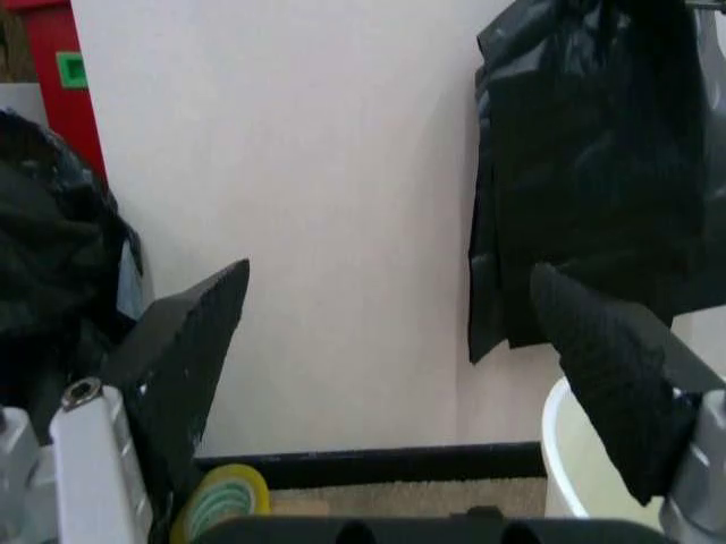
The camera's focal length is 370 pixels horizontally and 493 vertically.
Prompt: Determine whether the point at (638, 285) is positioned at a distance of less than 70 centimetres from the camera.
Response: Yes

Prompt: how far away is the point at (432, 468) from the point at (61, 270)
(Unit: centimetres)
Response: 56 centimetres

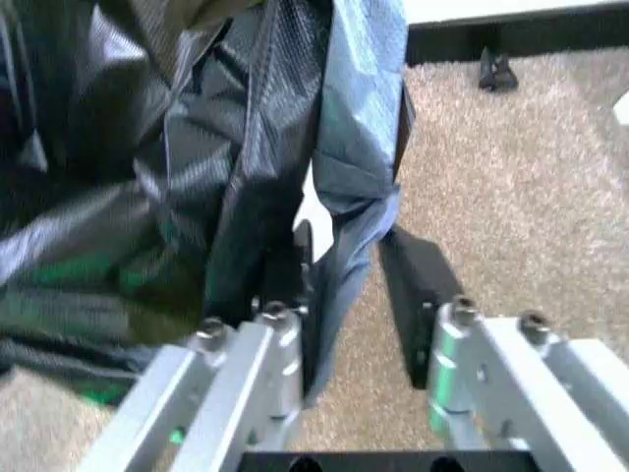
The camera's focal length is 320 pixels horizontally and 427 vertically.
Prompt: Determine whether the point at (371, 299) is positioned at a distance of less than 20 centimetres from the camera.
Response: No

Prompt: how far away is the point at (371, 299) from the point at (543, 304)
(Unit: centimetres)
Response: 18 centimetres

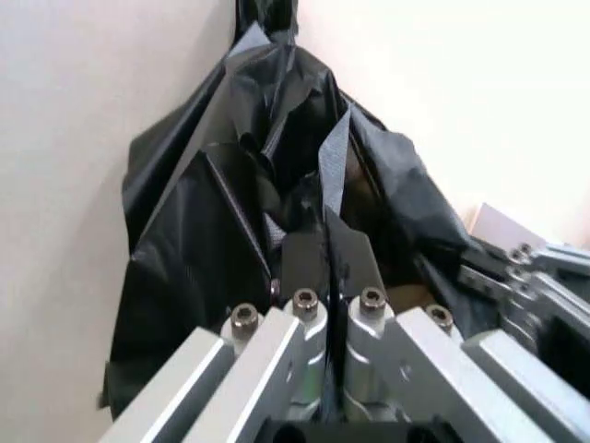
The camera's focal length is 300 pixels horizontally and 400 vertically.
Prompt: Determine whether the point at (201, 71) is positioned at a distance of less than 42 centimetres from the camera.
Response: Yes

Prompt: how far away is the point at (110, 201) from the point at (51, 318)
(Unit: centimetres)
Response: 13 centimetres

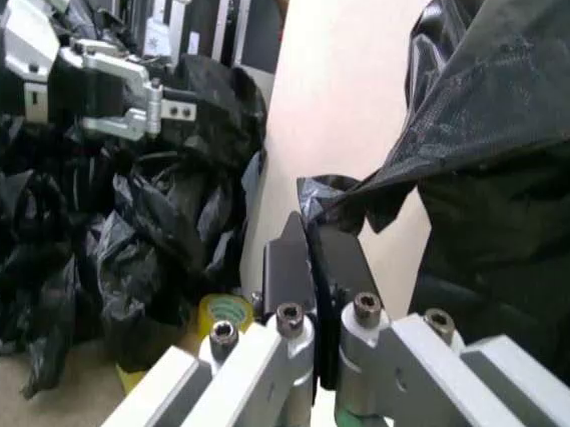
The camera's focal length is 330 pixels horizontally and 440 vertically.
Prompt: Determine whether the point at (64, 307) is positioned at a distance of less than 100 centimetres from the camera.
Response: Yes

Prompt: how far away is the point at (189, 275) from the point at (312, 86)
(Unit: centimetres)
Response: 39 centimetres

